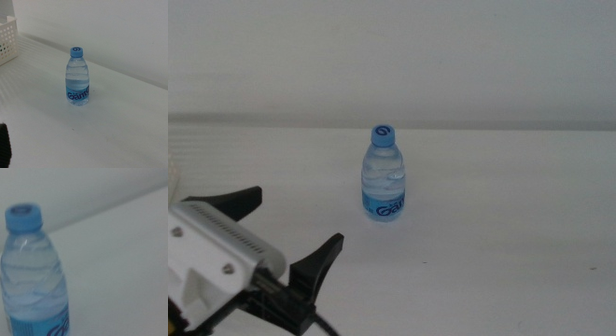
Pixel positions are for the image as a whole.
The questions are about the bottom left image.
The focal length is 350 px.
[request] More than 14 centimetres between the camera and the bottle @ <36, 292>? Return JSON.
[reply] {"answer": true}
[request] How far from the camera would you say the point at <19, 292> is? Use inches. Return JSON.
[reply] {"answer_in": 12.4}
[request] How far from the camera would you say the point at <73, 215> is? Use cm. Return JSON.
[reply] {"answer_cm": 65.9}
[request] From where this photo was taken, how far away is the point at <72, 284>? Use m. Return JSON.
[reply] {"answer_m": 0.477}
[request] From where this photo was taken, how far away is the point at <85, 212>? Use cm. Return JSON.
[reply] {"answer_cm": 67.6}
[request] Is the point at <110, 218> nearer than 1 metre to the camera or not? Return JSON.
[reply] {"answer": true}
